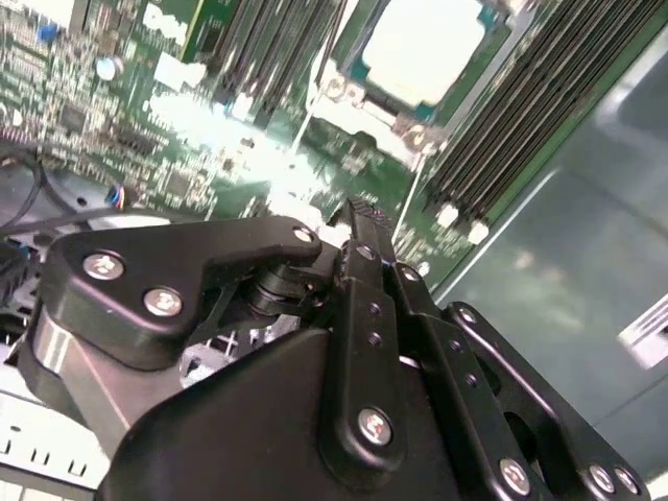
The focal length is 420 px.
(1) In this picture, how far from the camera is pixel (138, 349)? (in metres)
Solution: approximately 0.064 m
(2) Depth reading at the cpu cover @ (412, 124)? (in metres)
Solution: approximately 0.201 m
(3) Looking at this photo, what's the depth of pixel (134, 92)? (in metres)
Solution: approximately 0.199 m
